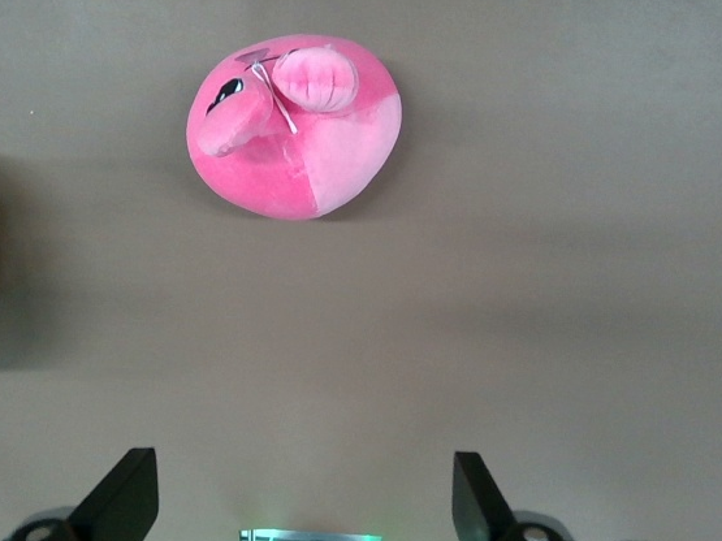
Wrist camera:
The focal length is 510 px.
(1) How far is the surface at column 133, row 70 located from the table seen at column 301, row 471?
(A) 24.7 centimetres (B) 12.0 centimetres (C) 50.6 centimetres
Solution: (C)
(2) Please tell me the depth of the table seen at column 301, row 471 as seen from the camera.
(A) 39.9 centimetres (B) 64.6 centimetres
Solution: (B)
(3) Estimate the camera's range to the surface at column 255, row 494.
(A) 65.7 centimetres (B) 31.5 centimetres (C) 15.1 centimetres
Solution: (A)
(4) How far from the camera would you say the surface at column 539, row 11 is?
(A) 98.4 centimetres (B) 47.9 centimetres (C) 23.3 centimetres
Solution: (B)
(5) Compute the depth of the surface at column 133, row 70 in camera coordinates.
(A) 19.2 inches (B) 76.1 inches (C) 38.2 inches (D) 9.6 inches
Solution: (A)
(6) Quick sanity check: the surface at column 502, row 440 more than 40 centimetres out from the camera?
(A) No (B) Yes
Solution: (B)
